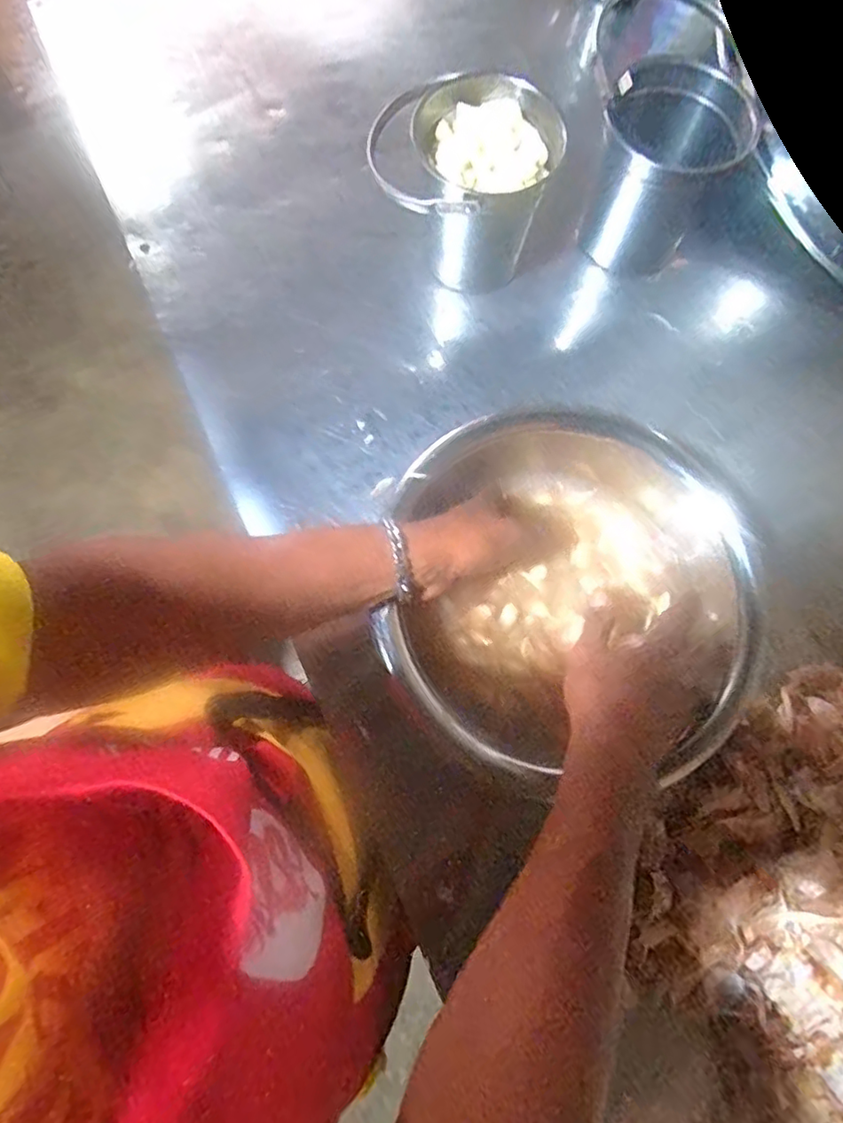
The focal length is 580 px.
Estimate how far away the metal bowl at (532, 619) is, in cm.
47.3
